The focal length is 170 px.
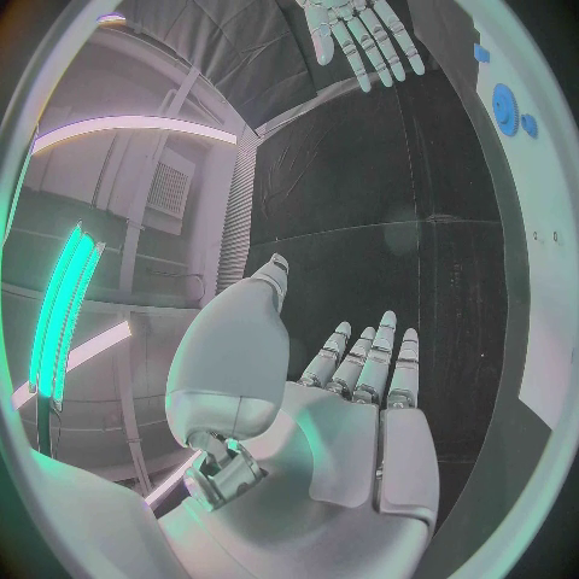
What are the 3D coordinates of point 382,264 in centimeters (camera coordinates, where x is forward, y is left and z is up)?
(57.7, -35.8, 8.4)

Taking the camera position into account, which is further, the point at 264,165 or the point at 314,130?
the point at 264,165

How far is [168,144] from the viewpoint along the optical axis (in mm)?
1329

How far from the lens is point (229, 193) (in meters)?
1.566

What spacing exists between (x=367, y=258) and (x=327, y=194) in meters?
0.340

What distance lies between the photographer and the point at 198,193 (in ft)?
5.756

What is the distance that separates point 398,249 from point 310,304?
43.9cm

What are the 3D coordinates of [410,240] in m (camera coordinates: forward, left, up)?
(0.507, -0.450, 0.154)

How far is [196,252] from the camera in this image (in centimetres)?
173.6

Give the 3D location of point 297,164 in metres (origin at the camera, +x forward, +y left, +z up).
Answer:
(0.887, -0.033, 0.626)

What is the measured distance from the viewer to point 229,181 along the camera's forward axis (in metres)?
1.559

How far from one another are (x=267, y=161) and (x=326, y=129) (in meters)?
0.504

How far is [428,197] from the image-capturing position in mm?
455

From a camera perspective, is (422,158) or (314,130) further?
(314,130)

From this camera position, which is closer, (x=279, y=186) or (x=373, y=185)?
(x=373, y=185)

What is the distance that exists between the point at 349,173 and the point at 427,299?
1.867 feet

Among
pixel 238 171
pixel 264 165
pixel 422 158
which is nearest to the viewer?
pixel 422 158

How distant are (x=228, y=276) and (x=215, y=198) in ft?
2.743

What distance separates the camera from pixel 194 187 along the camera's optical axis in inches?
69.85

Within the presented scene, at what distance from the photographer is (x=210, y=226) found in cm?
165.1

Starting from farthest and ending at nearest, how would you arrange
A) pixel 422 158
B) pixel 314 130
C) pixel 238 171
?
pixel 238 171
pixel 314 130
pixel 422 158

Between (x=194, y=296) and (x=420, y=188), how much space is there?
216.9 centimetres

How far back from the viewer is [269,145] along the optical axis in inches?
42.42
